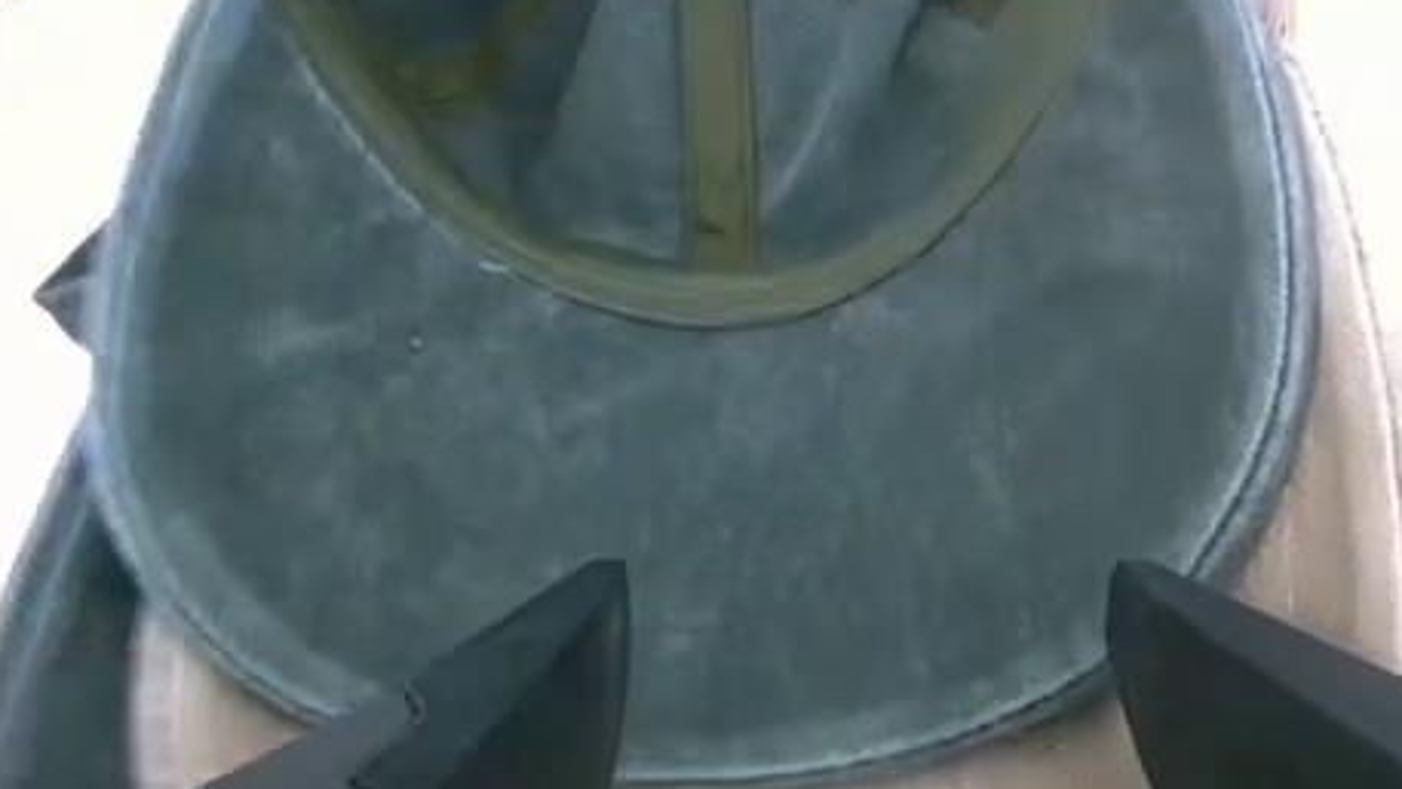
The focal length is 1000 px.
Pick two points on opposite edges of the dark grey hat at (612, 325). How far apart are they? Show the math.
Physical size ≈ 15.2 cm
Endpoints: (93, 325), (1311, 325)
Size in the image = 1311 − 93 = 1218 px
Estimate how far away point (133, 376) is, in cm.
12.7
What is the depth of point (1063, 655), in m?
0.118
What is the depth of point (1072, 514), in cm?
12.4
